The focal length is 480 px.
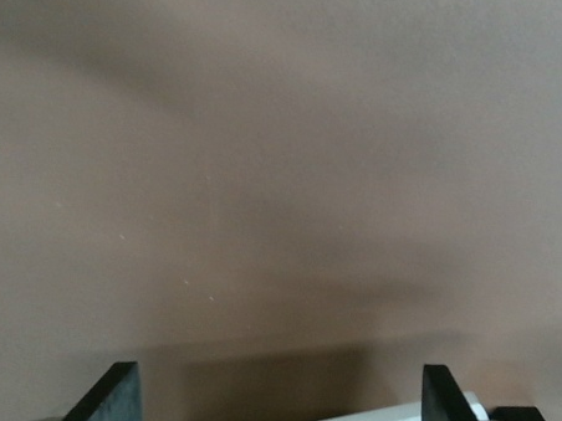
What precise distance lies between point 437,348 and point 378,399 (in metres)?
0.091

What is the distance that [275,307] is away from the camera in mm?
380

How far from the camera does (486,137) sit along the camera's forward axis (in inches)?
12.37

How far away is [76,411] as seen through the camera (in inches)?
4.93

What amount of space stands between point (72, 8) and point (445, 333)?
40.0 centimetres

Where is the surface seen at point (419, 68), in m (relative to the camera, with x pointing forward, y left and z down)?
(0.273, -0.080, -0.082)

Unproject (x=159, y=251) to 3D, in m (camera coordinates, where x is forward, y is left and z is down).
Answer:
(0.322, 0.079, 0.027)

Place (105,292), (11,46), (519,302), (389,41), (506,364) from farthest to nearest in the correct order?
(506,364), (519,302), (105,292), (389,41), (11,46)

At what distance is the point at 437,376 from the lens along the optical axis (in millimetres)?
140

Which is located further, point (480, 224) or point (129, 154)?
point (480, 224)

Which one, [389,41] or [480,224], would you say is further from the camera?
[480,224]

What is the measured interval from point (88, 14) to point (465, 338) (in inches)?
16.57

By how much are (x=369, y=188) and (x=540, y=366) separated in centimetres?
37.5

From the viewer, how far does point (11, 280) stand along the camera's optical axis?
31.3 cm

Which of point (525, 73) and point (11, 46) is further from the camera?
point (525, 73)

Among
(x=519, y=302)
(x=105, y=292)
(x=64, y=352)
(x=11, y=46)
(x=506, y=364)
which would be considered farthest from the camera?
(x=506, y=364)

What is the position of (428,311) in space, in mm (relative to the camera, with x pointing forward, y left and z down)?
(424, -132, 90)

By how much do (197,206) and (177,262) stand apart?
4.9 centimetres

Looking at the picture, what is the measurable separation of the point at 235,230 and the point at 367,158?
99 millimetres

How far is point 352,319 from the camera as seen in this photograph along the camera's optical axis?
0.409 metres

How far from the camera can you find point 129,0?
22.5cm

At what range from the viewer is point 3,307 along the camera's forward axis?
32.6 cm

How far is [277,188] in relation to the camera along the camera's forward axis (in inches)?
12.13
